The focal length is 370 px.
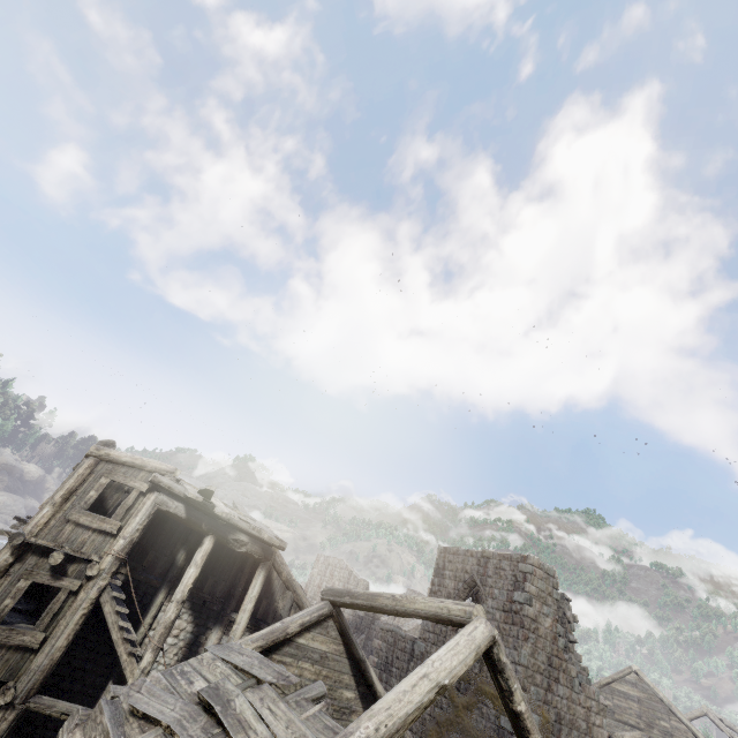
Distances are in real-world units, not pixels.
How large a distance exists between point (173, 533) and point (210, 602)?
9.27 feet

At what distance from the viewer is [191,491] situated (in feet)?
38.3

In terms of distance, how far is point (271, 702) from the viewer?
18.5ft

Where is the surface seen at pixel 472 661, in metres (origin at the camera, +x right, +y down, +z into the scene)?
(1.70, 4.81, 6.07)

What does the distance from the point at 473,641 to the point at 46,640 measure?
10805mm

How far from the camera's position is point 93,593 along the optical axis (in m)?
10.1

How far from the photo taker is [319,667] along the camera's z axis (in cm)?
927

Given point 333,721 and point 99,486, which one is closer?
point 333,721

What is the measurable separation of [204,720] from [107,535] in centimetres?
749

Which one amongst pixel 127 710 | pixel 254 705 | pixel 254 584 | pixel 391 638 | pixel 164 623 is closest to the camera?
pixel 254 705

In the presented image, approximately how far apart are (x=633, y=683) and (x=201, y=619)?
1026 inches

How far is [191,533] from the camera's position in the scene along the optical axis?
13.8m

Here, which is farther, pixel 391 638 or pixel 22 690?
pixel 391 638

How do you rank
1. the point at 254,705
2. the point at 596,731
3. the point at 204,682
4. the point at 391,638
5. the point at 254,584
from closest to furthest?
1. the point at 254,705
2. the point at 204,682
3. the point at 254,584
4. the point at 596,731
5. the point at 391,638

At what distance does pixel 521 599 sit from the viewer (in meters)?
15.7

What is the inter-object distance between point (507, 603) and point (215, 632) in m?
12.0

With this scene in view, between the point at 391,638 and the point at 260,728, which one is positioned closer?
the point at 260,728

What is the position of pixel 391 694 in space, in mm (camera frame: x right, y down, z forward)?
(311, 4511, 5109)

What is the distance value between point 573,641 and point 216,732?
1985cm

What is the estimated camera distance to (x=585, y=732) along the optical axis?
15062mm

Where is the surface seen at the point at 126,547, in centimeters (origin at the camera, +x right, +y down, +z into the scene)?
(-710, 521, 1079)

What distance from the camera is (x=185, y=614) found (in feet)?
42.8

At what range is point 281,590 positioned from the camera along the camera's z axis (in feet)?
50.3
